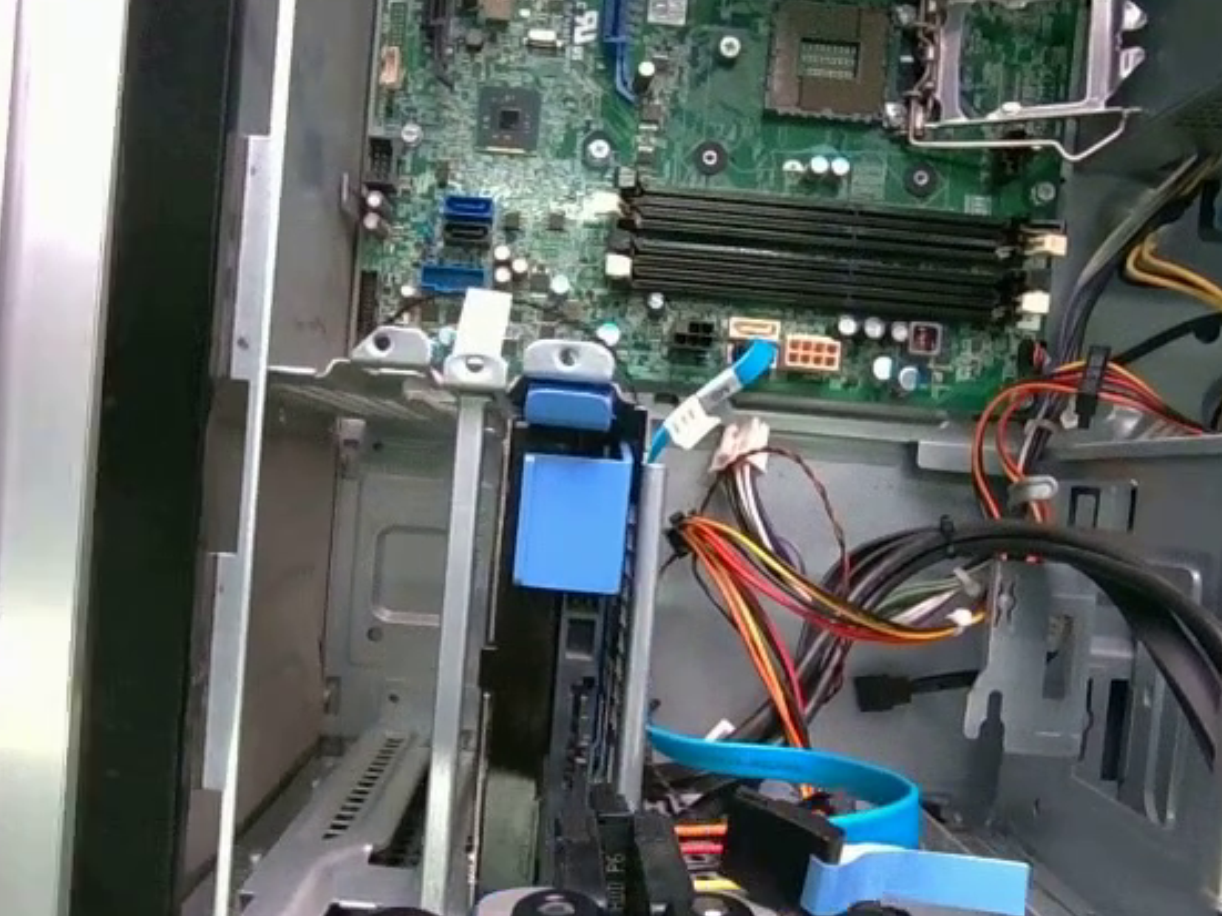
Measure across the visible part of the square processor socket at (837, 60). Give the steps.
Physical span ≈ 4.0 cm
Opposite edges: (771, 55), (886, 64)
Span in pixels = √((886 - 771)² + (64 - 55)²) = 115 px
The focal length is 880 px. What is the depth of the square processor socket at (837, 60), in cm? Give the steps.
Distance = focal length · physical span / span in pixels = 880 · 4.0 / 115 = 30.6 cm
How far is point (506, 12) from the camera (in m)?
0.299
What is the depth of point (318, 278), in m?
0.267
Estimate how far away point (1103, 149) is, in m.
0.300
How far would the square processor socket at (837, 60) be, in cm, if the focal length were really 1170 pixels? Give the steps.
Distance = focal length · physical span / span in pixels = 1170 · 4.0 / 115 = 40.7 cm
